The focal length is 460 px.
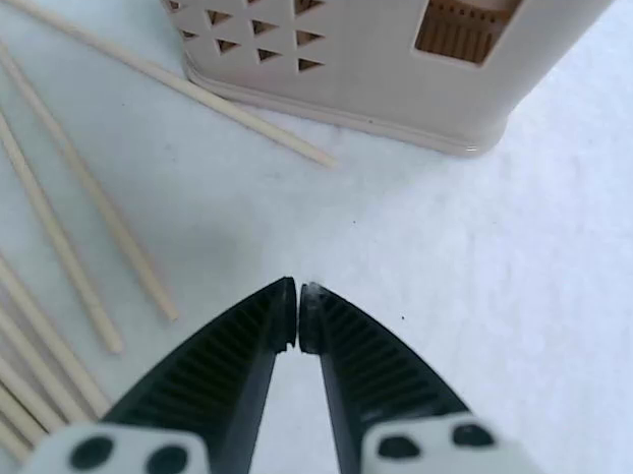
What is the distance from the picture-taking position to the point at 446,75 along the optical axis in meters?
0.156

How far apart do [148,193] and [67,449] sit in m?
0.142

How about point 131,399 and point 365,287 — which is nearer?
point 131,399

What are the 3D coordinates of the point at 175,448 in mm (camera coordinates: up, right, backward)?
(-34, -22, -74)

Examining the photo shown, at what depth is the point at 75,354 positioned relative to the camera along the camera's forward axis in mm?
183

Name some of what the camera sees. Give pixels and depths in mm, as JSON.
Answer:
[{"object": "basket", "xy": [399, 54], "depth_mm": 152}]

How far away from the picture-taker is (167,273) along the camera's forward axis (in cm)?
19.1

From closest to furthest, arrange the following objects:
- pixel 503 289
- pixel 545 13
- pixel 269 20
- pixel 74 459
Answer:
pixel 74 459 < pixel 545 13 < pixel 269 20 < pixel 503 289

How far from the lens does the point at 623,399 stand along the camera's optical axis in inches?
7.04

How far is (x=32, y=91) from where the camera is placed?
213mm

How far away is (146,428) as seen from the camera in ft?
0.261

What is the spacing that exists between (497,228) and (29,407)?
0.654ft

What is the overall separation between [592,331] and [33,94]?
0.865ft

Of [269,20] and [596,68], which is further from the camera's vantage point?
[596,68]

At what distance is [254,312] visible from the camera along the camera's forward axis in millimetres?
121

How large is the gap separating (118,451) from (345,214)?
139mm

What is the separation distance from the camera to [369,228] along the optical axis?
0.196m

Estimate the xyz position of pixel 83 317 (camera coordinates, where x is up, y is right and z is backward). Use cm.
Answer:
(-3.3, -9.4, -18.7)
